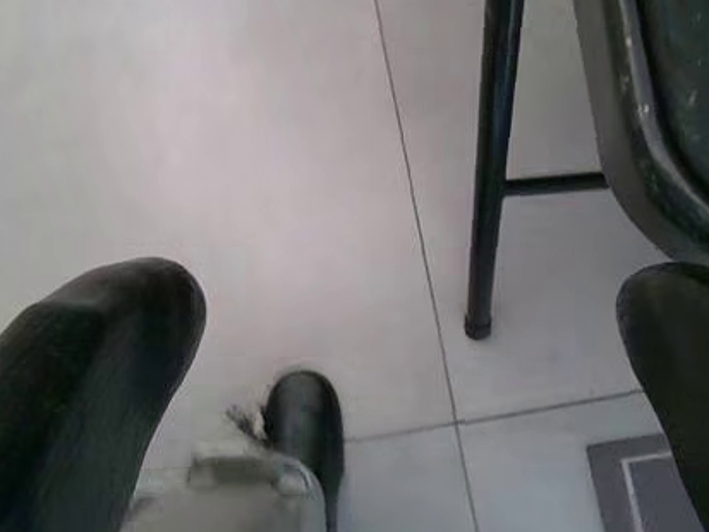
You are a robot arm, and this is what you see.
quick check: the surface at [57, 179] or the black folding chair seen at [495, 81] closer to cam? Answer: the black folding chair seen at [495, 81]
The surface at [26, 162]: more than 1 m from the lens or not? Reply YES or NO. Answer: NO
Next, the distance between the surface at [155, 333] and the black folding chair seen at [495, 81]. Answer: 0.354 m
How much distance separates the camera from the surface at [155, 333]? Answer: 0.088 m
